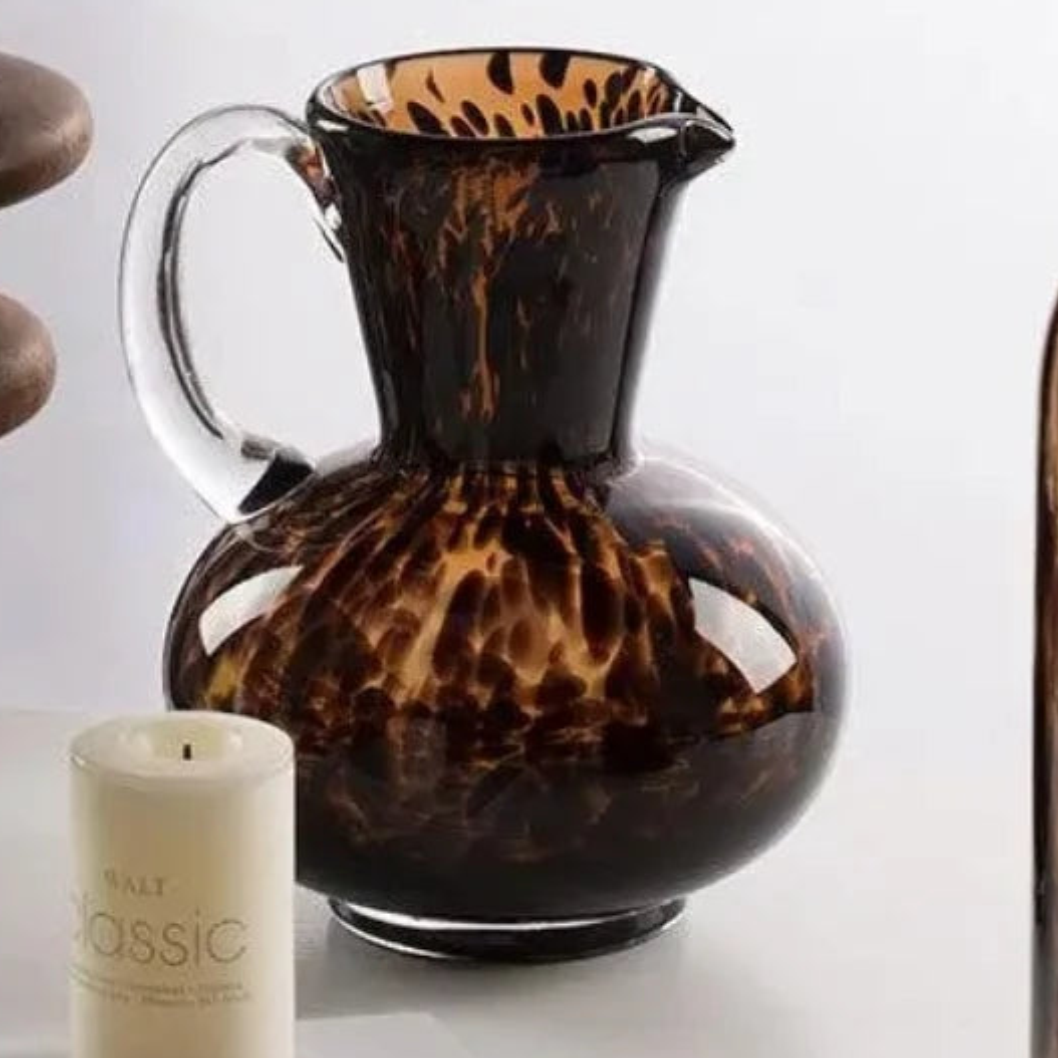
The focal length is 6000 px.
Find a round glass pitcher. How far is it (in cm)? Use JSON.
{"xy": [490, 524], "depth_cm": 131.2}
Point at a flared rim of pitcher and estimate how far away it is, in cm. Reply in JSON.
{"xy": [514, 101], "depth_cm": 136.7}
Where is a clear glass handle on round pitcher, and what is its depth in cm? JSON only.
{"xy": [161, 316], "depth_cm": 134.0}
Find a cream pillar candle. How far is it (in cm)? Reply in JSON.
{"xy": [181, 910], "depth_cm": 123.3}
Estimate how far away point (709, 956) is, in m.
1.36
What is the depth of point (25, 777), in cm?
147.0
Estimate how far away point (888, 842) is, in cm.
144.2
